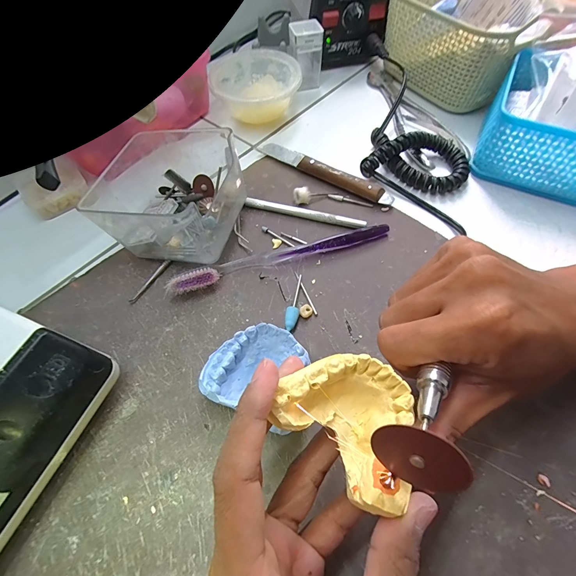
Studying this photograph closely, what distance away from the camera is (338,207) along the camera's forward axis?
0.967ft

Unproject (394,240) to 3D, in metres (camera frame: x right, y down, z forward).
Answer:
(0.095, -0.043, 0.274)

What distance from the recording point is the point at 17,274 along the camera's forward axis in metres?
0.26

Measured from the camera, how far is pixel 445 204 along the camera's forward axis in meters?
0.30

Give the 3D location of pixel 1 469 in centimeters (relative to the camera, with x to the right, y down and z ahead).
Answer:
(-13.7, 8.7, 14.7)

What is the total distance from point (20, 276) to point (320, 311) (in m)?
0.26

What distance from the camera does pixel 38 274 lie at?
26.7 centimetres

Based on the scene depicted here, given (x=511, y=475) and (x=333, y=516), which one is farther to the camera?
(x=511, y=475)

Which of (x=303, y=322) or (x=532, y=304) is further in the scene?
(x=303, y=322)

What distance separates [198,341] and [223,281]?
53 millimetres

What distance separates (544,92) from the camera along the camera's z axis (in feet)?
0.90

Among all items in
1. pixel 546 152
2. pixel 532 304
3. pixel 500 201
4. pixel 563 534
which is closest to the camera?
pixel 532 304

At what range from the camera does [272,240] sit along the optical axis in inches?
10.83

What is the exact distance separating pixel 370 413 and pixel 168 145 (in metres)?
0.26

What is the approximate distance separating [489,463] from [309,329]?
0.14 m

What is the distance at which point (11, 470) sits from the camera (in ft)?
0.49

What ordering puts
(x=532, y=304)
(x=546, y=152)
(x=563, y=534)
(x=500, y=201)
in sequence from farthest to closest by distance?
1. (x=500, y=201)
2. (x=546, y=152)
3. (x=563, y=534)
4. (x=532, y=304)

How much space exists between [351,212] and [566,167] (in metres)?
0.19

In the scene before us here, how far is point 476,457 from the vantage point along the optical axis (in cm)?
18.8

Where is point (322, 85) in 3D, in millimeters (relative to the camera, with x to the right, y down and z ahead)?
(45, -266, 404)

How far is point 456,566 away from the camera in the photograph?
6.47 inches

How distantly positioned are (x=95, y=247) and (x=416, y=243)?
29.0cm

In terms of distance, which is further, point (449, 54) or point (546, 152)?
point (449, 54)
